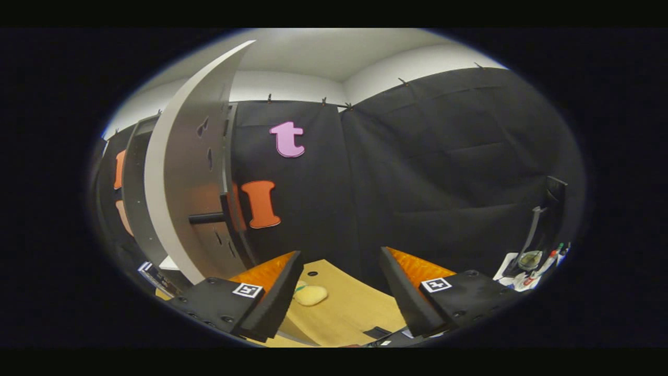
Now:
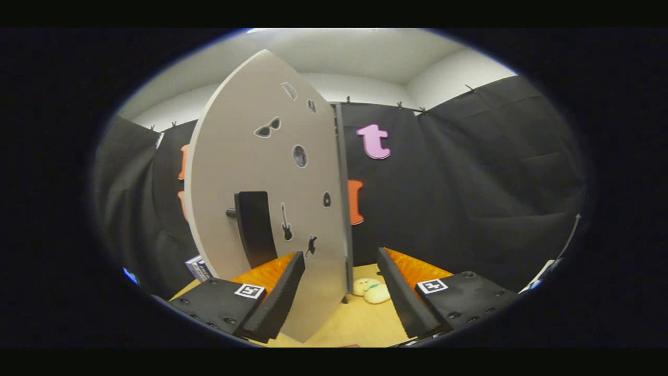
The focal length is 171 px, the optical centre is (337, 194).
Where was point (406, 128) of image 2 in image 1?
[324, 124]
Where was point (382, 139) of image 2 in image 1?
[296, 136]
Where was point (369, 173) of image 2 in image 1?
[281, 172]
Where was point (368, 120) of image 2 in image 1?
[283, 117]
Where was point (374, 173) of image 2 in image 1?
[286, 172]
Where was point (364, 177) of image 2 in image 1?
[275, 177]
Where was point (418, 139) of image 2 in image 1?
[337, 135]
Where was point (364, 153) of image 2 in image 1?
[275, 152]
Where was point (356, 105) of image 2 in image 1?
[276, 103]
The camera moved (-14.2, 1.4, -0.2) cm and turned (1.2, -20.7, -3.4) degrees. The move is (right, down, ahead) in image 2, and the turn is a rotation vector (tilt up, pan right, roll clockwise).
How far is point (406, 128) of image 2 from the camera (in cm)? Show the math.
Match in image 1: (324, 124)
Lens distortion: too large to triangulate
Estimated depth ≈ 98.6 cm
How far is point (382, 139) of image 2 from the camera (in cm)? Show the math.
Match in image 1: (296, 136)
Lens distortion: too large to triangulate
Estimated depth ≈ 97.2 cm
